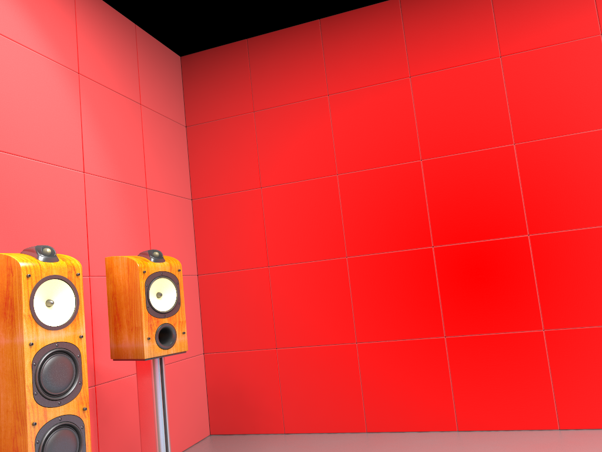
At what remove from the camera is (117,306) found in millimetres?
2048

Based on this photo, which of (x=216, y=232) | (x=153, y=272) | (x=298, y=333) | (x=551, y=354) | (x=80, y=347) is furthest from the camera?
(x=216, y=232)

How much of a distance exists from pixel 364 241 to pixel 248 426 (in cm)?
133

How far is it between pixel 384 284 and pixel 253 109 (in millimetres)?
1388

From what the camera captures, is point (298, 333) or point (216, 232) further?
point (216, 232)

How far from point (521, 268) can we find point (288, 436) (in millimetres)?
1617

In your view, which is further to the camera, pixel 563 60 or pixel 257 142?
pixel 257 142

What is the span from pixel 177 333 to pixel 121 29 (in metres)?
1.86

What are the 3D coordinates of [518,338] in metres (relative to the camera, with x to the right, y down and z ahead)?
(1.15, 0.59, 2.75)

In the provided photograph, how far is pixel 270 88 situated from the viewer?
131 inches

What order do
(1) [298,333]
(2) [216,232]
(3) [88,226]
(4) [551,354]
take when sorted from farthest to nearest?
(2) [216,232] > (1) [298,333] > (4) [551,354] > (3) [88,226]

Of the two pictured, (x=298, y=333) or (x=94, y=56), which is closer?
(x=94, y=56)

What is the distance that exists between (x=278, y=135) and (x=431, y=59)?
101 cm

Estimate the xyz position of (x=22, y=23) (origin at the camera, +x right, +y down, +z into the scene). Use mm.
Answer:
(-1210, -878, 2266)

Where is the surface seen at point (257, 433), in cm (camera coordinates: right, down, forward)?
(-26, 126, 316)

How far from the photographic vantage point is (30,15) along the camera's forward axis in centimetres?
231

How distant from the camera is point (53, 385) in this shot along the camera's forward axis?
1.49 m

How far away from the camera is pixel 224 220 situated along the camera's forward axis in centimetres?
336

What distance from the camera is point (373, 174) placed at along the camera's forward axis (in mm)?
3069

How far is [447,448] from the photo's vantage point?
100 inches

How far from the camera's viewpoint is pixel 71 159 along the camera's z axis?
7.99 ft

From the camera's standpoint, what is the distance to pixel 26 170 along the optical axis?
7.13ft

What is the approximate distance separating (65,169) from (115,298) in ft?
2.37
